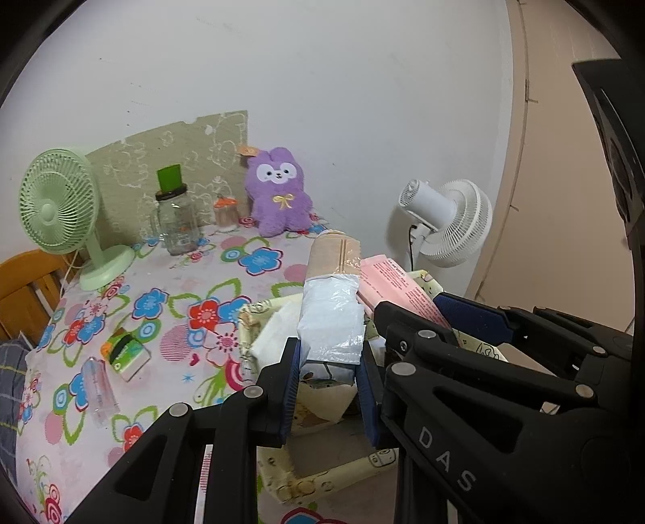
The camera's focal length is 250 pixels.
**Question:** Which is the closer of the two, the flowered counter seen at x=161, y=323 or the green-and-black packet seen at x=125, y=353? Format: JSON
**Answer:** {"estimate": "green-and-black packet"}

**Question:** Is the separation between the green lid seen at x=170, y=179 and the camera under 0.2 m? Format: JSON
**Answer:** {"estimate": false}

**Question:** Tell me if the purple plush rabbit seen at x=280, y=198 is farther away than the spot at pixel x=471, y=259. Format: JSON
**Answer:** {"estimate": false}

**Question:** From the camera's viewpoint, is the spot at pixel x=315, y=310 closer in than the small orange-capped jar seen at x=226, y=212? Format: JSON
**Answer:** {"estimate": true}

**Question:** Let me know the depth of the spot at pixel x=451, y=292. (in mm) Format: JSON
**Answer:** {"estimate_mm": 1235}

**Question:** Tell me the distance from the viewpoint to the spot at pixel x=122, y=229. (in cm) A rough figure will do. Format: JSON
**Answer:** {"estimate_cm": 49}

